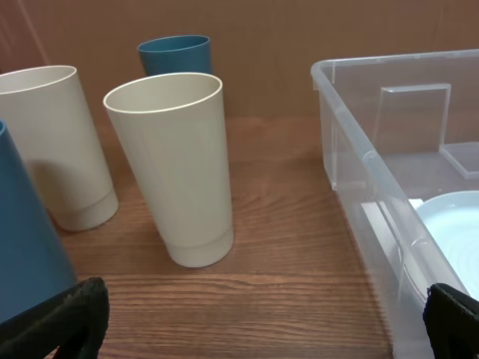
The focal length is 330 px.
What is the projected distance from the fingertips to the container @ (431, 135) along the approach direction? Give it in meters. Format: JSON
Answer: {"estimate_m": 0.358}
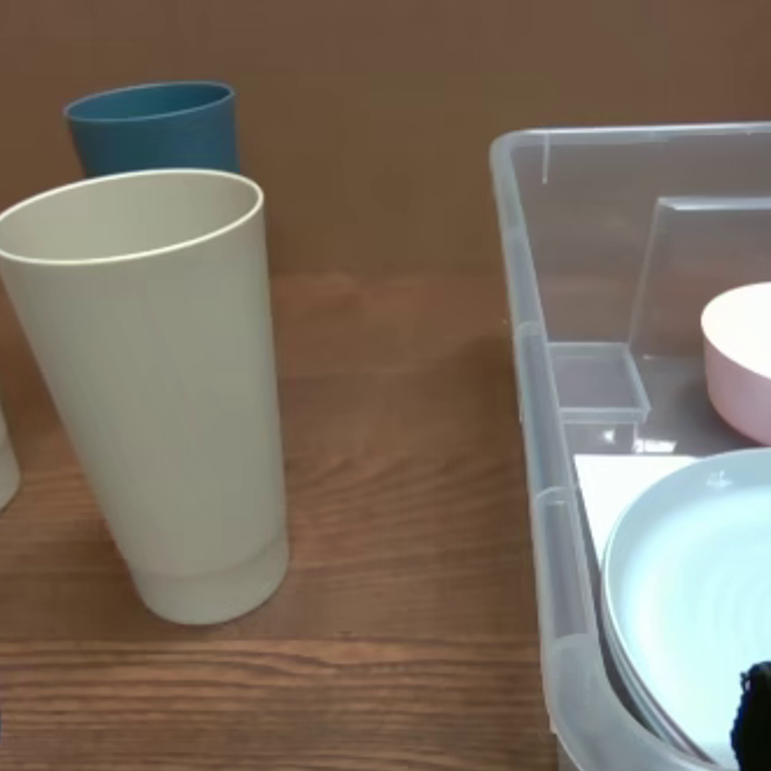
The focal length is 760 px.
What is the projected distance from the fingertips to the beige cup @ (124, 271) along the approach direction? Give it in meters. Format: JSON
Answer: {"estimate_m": 0.141}
